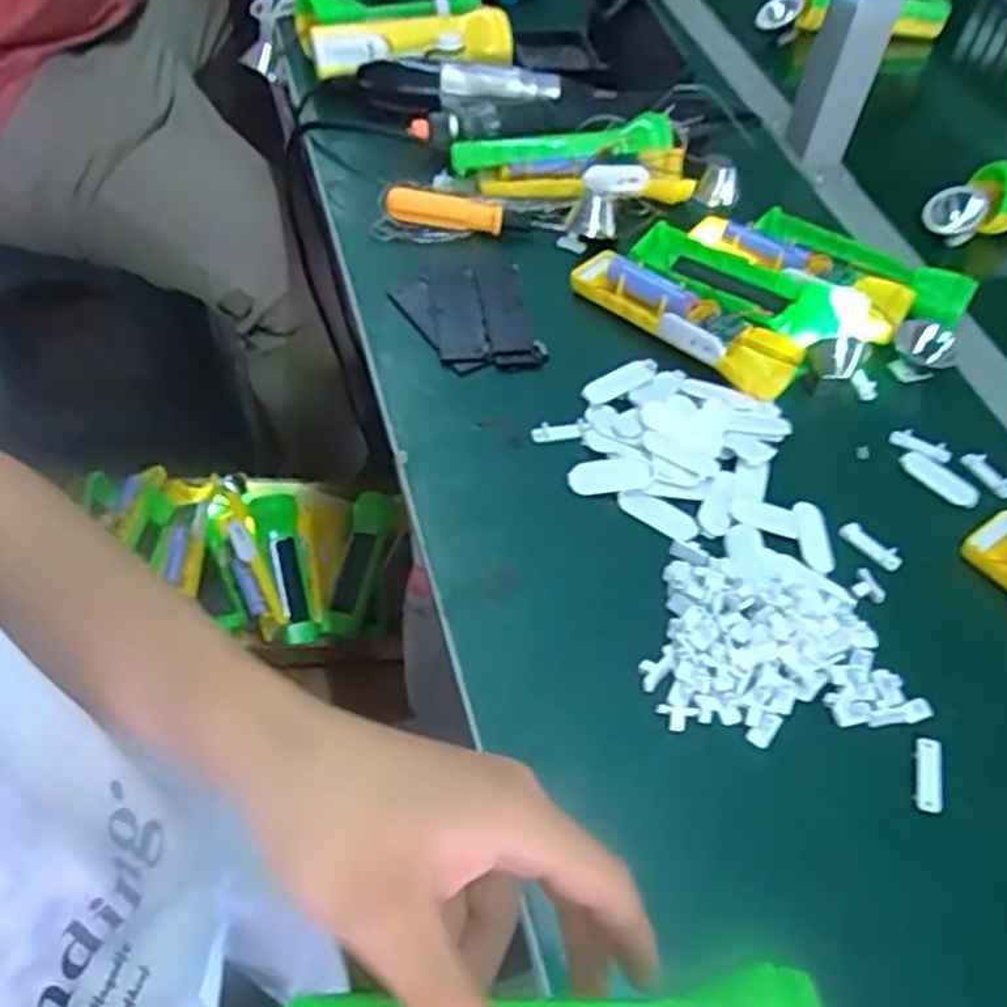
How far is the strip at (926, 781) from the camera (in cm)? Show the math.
Opposite edges: (929, 738), (929, 815)
Real size ≈ 3.7 cm
Size in the image = 815 − 738 = 77 px
Focal length ≈ 820 px
Depth = focal length × real size / size in the image = 820 × 3.7 / 77 = 39.4 cm
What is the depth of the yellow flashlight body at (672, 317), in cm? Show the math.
Opposite edges: (572, 270), (793, 381)
Real size ≈ 16.3 cm
Size in the image = √((793 − 572)² + (381 − 270)²) = 247 px
Depth = focal length × real size / size in the image = 820 × 16.3 / 247 = 54.1 cm
